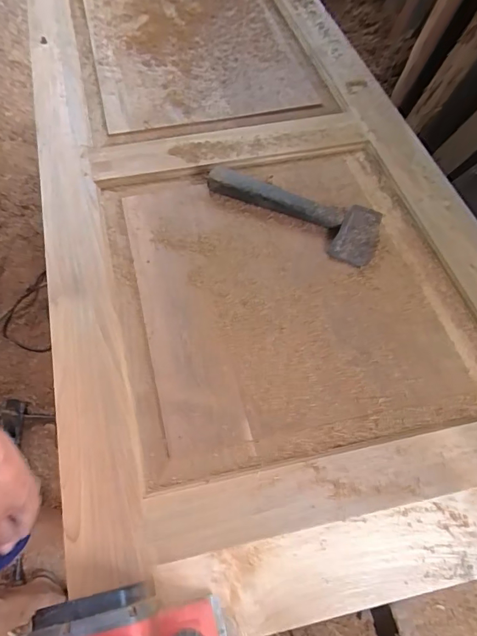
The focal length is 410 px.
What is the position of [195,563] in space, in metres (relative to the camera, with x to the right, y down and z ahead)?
(-0.055, 0.310, 0.494)

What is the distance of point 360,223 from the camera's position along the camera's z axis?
79.4cm

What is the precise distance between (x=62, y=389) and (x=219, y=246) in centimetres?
37.7

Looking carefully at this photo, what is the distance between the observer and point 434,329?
0.717 meters

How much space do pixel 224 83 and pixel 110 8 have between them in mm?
416

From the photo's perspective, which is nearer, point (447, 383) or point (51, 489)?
point (447, 383)

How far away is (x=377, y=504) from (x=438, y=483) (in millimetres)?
91

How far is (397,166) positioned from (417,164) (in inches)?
1.64

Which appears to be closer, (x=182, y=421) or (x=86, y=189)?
(x=182, y=421)

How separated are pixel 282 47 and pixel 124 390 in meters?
1.037

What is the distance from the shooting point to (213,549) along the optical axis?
0.504 m

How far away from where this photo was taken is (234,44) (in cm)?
113.1

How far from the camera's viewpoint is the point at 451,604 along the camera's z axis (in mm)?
539

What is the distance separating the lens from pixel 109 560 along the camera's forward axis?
0.486 metres

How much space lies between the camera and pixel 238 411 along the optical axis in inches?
24.06

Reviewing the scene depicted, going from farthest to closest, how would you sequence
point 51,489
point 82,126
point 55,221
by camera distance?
point 51,489 > point 82,126 > point 55,221

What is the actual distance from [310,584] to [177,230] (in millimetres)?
604

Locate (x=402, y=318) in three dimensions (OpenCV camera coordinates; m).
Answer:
(0.272, 0.003, 0.722)

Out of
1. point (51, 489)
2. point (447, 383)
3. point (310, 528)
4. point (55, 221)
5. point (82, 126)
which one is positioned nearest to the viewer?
point (310, 528)

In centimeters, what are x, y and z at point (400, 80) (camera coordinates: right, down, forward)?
(55.7, -82.2, 157.2)

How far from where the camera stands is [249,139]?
0.947 m

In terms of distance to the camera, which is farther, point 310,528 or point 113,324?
point 113,324

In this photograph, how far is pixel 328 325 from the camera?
702 mm
